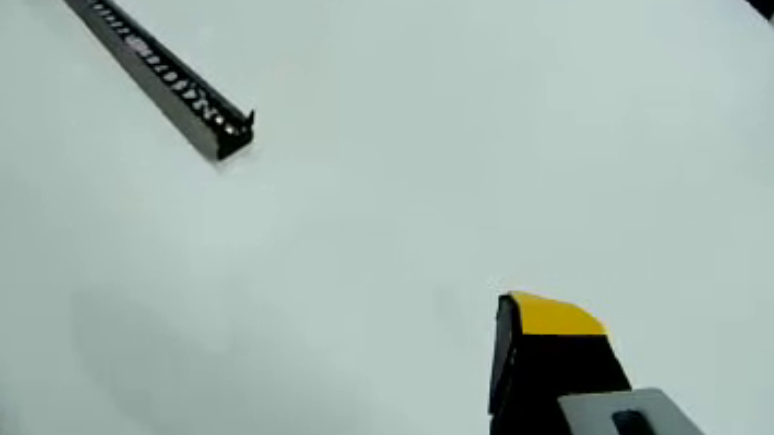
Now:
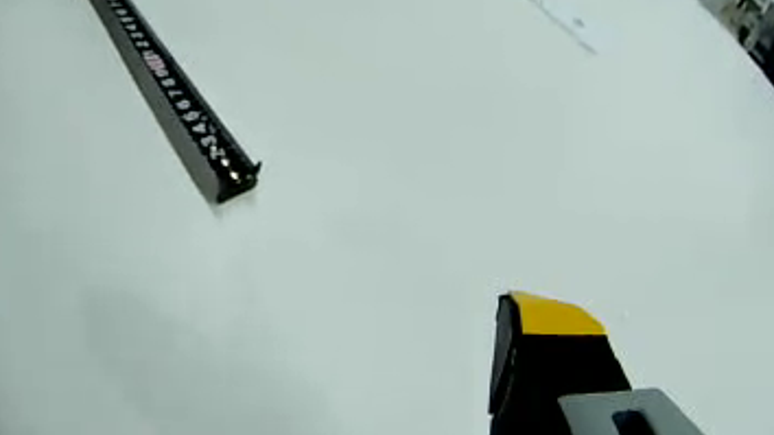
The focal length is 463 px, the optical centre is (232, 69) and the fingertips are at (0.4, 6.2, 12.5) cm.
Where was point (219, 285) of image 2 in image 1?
[221, 249]
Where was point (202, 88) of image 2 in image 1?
[185, 60]
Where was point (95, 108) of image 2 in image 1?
[84, 93]
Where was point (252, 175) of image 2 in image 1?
[247, 127]
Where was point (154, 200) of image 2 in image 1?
[149, 171]
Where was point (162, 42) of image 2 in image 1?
[142, 26]
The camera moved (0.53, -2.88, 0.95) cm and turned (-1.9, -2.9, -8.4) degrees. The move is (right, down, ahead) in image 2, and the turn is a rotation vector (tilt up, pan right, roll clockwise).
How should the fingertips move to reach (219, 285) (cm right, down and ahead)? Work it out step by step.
Same point in image 1: (221, 249)
Lens distortion: too large to triangulate
Estimated depth ~ 19.4 cm
Right of the camera ~ -0.6 cm
Down from the camera ~ 9.8 cm
Offset = (right, down, depth) - fingertips = (-0.6, 9.8, 19.4) - (0.4, 6.2, 12.5) = (-1.0, 3.6, 6.9) cm
Would closing now pinch that exact spot? no
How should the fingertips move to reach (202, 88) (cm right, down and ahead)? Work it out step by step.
Same point in image 1: (185, 60)
Lens distortion: small
With the camera's turn undone = (185, 60) rotated by (1.9, 2.9, 8.4) degrees = (211, 40)
Shift in y = 40 - 88 = -48 px
Pixels from centre = 40 - 69 = -29 px
Depth = (focal length * move down - pixels from centre * move ahead) / shift = (463 * (-2.88) - (-29) * 0.95) / (-48) = (-1333.44 - (-27.55)) / (-48) = -1305.89 / (-48) = 27.2 cm
Right of the camera = (x - centre x) * depth / focal length = (202 - 232) * 27.2 / 463 = -1.8 cm
Down from the camera = (y - centre y) * depth / focal length = (88 - 69) * 27.2 / 463 = 1.1 cm
Offset = (right, down, depth) - fingertips = (-1.8, 1.1, 27.2) - (0.4, 6.2, 12.5) = (-2.2, -5.1, 14.7) cm
Would closing now pinch that exact spot? no
